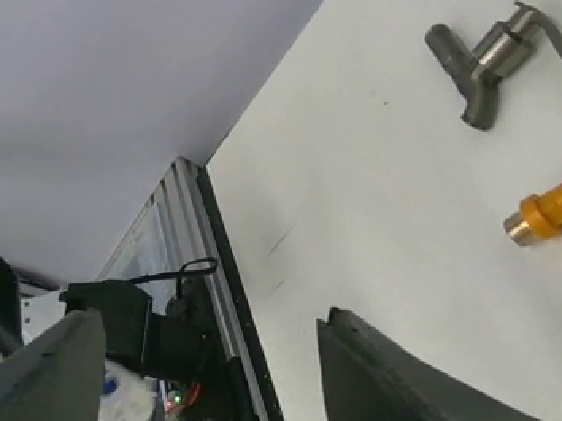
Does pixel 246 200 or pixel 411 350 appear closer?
pixel 411 350

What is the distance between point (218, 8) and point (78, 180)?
0.951 feet

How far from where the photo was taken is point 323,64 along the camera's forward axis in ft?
2.076

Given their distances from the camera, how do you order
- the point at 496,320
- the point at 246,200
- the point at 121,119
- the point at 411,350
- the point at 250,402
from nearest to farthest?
1. the point at 496,320
2. the point at 411,350
3. the point at 250,402
4. the point at 246,200
5. the point at 121,119

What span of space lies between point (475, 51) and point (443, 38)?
48 millimetres

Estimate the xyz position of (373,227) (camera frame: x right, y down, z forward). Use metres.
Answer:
(0.072, 0.014, 0.497)

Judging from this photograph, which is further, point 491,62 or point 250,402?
point 250,402

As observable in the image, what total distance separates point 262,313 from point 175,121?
1.091 ft

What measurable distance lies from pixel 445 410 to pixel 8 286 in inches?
10.82

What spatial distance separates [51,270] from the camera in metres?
0.898

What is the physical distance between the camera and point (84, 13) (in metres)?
0.683

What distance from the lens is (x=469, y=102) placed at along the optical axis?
442 millimetres

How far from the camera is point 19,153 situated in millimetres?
763

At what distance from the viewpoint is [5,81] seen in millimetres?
702

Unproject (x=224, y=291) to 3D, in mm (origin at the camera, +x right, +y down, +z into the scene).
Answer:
(-60, 85, 642)

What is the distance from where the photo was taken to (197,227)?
727 millimetres

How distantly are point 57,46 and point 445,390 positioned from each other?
69.8 cm

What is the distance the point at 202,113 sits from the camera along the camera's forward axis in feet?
2.646

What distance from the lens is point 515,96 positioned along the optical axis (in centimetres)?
43.4

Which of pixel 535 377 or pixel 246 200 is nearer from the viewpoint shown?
pixel 535 377

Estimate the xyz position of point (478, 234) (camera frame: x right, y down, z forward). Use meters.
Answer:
(0.128, 0.016, 0.418)

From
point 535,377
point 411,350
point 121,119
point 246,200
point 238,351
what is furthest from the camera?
point 121,119

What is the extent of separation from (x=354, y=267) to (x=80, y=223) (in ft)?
1.636
